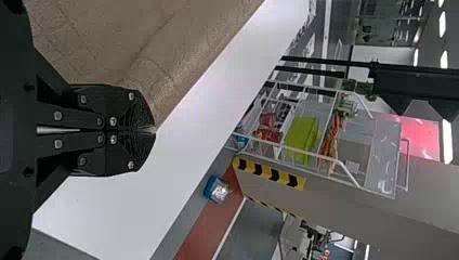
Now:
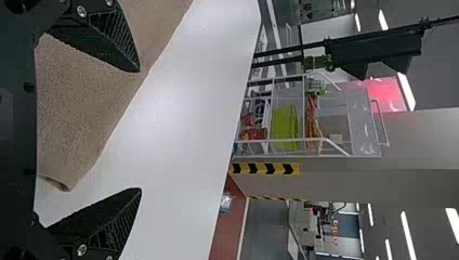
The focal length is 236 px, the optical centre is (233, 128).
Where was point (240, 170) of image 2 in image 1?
[245, 168]
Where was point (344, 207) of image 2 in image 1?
[342, 240]
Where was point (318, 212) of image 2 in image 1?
[313, 237]
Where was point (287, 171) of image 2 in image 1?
[291, 183]
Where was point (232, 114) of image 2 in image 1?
[242, 98]
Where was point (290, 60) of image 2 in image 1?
[332, 74]
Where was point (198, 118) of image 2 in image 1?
[201, 87]
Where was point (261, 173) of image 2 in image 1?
[264, 177]
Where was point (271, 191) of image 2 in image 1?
[270, 198]
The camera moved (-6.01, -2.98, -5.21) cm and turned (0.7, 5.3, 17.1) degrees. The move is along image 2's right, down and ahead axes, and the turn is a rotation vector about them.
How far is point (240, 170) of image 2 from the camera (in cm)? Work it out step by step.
In image 1: (245, 168)
Lens distortion: small
Without the rotation = (245, 168) rotated by (-0.7, -5.3, -17.1) degrees = (235, 169)
Disparity in x = 235 - 240 = -5 px, too small to triangulate
Estimated depth ≈ 261.2 cm
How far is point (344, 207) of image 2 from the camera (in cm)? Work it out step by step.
In image 1: (342, 240)
Lens distortion: small
Without the rotation = (342, 240) rotated by (-0.7, -5.3, -17.1) degrees = (344, 206)
Disparity in y = 206 - 207 = -1 px, too small to triangulate
Estimated depth ≈ 1161.6 cm
